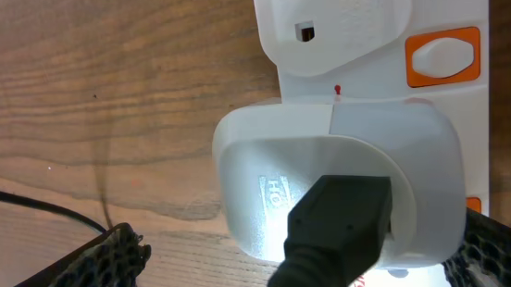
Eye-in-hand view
(1) Is the orange switch on the gripper's line, within 4 cm? (Y/N)
Solution: N
(2) Is the target, the white adapter, left or right of where the fingers are?
Solution: Right
(3) How much approach distance remains between the fingertips and the orange switch, in centimeters?
Solution: Approximately 1.6 cm
(4) Give the up/down error between the gripper's forward axis and the white adapter, measured in the wrist camera view. (Unit: centimeters)
Solution: Up 3.7 cm
